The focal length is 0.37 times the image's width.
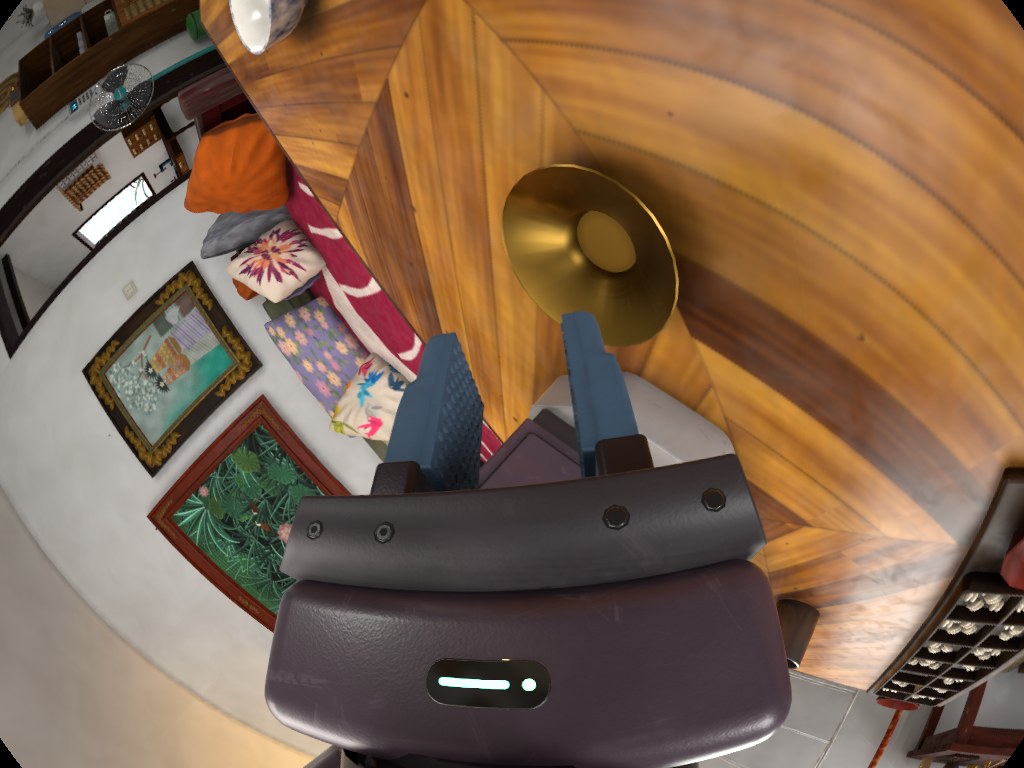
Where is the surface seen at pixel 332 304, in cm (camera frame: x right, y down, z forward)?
(-79.2, -35.1, 150.3)

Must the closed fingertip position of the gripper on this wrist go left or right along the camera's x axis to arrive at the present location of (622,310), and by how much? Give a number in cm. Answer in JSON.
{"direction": "right", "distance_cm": 6.6}

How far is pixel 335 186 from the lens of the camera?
411 millimetres

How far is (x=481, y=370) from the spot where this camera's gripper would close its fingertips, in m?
0.36

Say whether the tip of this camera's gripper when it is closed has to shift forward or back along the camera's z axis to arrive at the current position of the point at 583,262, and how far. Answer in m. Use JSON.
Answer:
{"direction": "forward", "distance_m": 0.107}

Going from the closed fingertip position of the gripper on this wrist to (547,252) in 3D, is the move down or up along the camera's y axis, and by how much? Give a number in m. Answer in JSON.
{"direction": "up", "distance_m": 0.080}

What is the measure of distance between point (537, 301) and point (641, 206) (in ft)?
0.38

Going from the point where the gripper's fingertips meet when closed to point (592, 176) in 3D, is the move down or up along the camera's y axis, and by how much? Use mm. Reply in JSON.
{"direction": "up", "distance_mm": 94}

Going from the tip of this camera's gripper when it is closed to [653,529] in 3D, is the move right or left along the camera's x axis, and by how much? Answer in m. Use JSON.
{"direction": "right", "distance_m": 0.021}

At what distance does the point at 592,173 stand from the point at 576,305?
101mm

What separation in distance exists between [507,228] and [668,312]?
11.3 cm

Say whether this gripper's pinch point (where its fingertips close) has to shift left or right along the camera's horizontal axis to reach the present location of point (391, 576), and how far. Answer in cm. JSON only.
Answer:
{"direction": "left", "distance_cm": 2.4}

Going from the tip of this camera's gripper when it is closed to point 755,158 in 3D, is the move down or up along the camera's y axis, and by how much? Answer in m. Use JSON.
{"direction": "up", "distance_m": 0.096}

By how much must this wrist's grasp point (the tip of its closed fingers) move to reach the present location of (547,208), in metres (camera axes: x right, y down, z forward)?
(0.019, -0.098, 0.076)

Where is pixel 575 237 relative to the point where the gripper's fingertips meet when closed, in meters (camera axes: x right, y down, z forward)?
(0.039, -0.089, 0.100)

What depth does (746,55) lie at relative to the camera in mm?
91

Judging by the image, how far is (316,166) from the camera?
406 millimetres

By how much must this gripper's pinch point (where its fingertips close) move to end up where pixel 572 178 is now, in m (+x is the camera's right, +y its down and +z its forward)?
(0.029, -0.099, 0.040)

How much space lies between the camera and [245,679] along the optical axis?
142.3cm

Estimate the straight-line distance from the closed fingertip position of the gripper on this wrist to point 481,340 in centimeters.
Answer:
30.7
